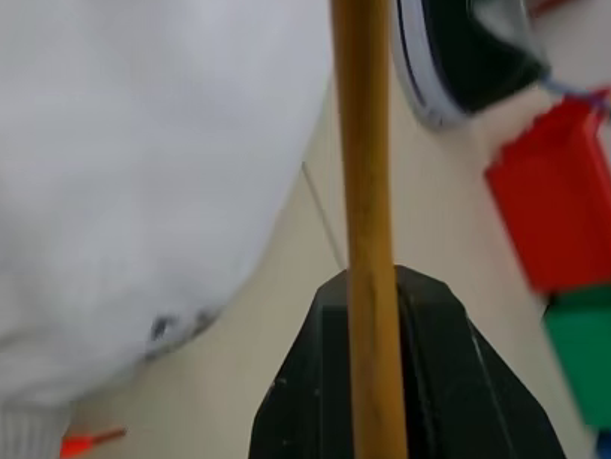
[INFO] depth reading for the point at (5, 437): 0.15 m
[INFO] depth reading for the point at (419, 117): 0.37 m
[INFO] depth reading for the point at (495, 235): 0.42 m
